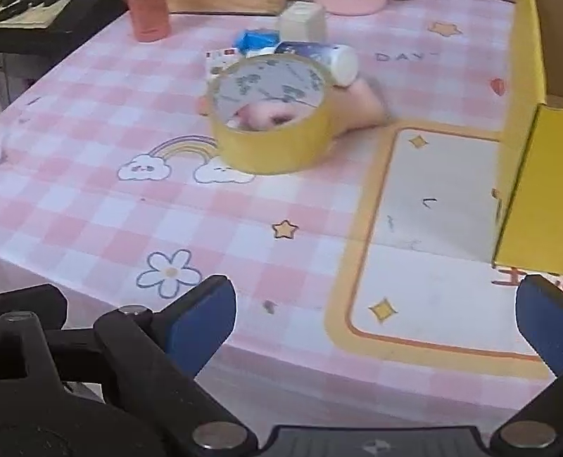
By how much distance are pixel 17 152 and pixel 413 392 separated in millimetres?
373

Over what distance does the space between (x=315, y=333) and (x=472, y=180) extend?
165mm

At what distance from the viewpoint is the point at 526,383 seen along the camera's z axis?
0.25 meters

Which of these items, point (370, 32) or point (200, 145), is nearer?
point (200, 145)

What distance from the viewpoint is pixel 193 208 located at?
36.1 cm

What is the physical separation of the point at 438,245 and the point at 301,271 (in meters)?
0.09

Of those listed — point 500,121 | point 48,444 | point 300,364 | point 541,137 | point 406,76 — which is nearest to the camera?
point 48,444

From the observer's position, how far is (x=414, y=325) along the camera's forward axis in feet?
0.93

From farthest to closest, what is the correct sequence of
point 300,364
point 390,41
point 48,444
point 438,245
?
1. point 390,41
2. point 438,245
3. point 300,364
4. point 48,444

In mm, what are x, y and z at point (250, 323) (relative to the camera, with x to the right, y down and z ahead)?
(-18, 53, 295)

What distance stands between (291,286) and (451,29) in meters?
0.37

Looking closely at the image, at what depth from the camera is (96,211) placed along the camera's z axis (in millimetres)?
365

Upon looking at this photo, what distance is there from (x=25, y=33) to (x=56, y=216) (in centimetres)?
37.6

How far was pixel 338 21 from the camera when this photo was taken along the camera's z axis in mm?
547

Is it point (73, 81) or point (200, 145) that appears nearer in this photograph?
point (200, 145)

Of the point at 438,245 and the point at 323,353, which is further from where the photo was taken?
the point at 438,245

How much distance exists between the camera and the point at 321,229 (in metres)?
0.34

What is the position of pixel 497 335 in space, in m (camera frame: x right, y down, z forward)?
(0.117, 0.063, 0.272)

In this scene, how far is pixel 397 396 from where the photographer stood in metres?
0.26

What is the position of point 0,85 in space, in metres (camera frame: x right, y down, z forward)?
(-0.440, -0.199, 0.705)

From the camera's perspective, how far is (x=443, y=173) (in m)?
0.37

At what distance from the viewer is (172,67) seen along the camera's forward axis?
0.50 metres

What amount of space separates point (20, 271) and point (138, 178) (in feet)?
0.38
